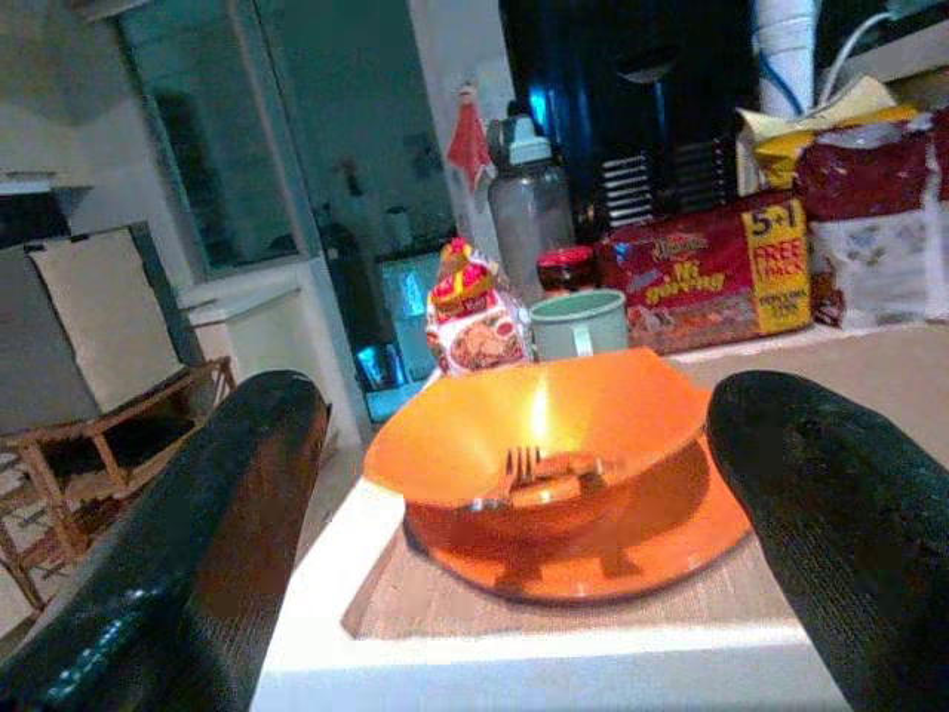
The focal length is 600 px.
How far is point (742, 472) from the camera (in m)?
0.091
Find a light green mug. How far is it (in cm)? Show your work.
Location: (574, 325)
Edge pixels: (533, 330), (624, 317)
Size in the image = √((624 − 533)² + (330 − 317)²) = 92 px
Physical size ≈ 7.3 cm
Depth = focal length × physical size / size in the image = 600 × 7.3 / 92 = 47.6 cm
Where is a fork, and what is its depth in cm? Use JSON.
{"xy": [522, 459], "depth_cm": 38.4}
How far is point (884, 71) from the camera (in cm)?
60.8
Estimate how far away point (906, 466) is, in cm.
6.5
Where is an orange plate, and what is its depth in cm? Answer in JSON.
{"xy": [679, 519], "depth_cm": 29.7}
